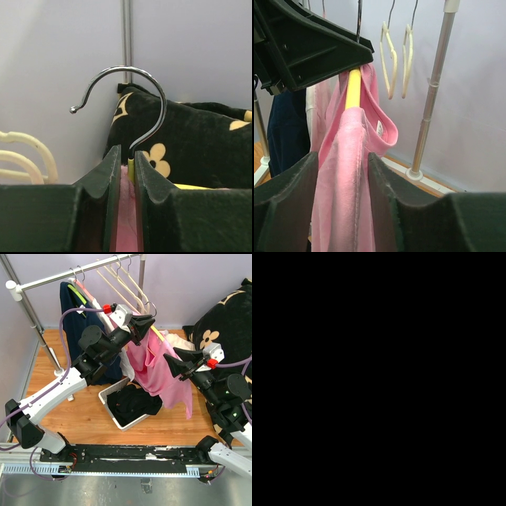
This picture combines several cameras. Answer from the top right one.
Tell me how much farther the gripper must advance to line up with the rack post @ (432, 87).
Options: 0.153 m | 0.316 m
0.316 m
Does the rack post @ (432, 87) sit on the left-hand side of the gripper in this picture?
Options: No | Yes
No
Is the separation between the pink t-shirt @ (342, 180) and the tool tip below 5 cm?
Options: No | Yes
Yes
